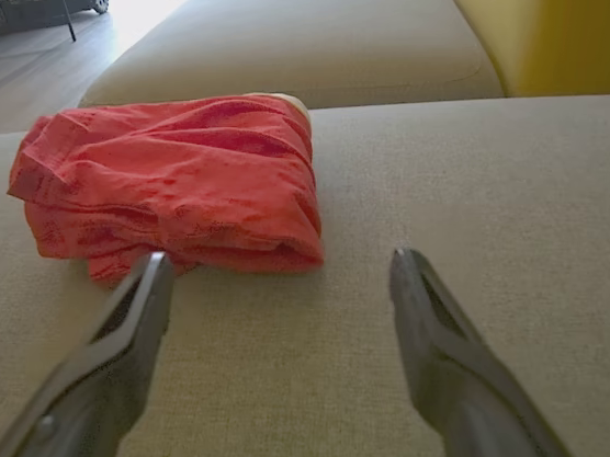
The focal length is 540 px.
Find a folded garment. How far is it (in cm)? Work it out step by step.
Location: (171, 183)
Opposite edges: (23, 200), (314, 180)
Size in the image = √((314 − 23)² + (200 − 180)²) = 292 px
True size ≈ 14.7 cm
Distance = focal length × true size ÷ size in the image = 540 × 14.7 ÷ 292 = 27.2 cm
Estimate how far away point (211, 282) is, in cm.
28.0
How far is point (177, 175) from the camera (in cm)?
26.5
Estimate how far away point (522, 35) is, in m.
0.633
